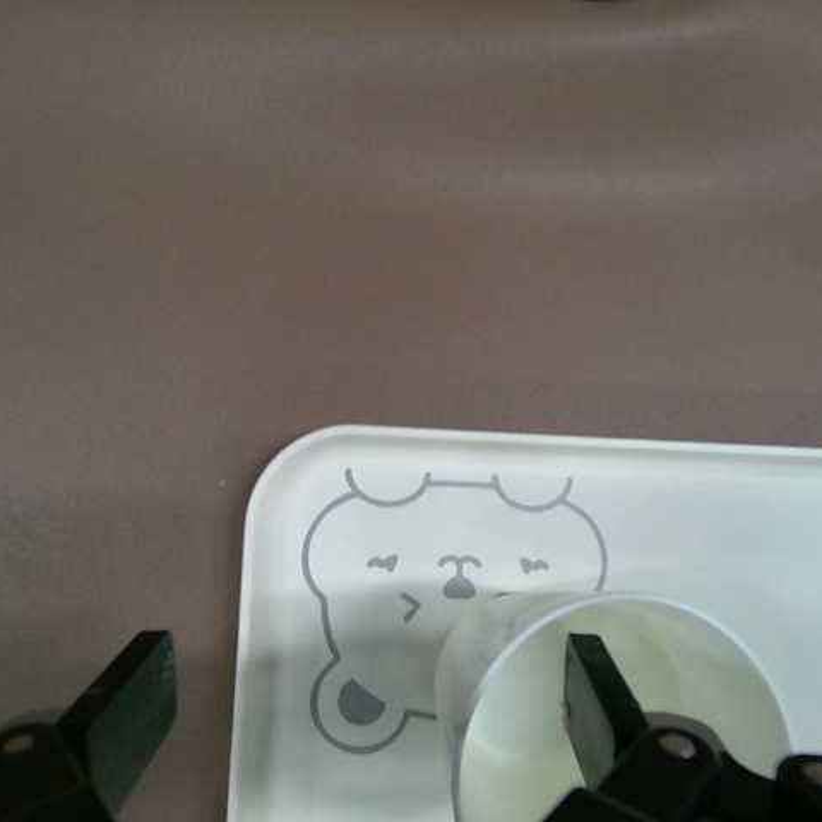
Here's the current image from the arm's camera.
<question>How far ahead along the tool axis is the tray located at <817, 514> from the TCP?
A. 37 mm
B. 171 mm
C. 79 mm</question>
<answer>C</answer>
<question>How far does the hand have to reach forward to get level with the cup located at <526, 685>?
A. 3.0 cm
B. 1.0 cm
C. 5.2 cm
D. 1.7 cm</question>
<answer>C</answer>
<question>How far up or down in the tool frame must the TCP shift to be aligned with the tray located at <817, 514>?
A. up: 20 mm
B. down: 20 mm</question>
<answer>A</answer>
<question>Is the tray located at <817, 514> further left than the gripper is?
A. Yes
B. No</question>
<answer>B</answer>
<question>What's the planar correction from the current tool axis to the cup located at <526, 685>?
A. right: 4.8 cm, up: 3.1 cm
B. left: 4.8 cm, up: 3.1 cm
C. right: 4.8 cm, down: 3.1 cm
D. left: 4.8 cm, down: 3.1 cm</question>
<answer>C</answer>
